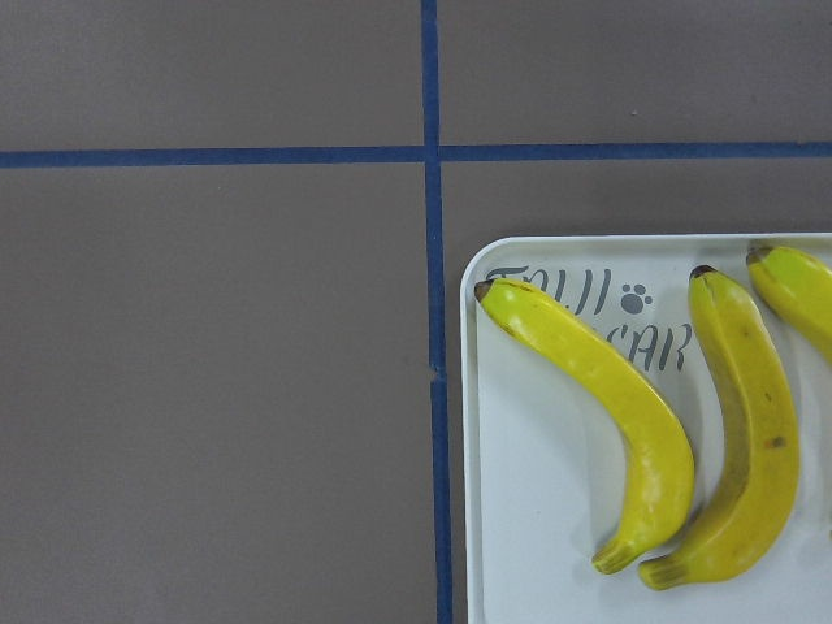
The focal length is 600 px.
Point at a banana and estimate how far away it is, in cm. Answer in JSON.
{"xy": [744, 519], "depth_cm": 35.4}
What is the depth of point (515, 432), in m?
0.377
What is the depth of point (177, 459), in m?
0.370
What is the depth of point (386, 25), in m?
0.372
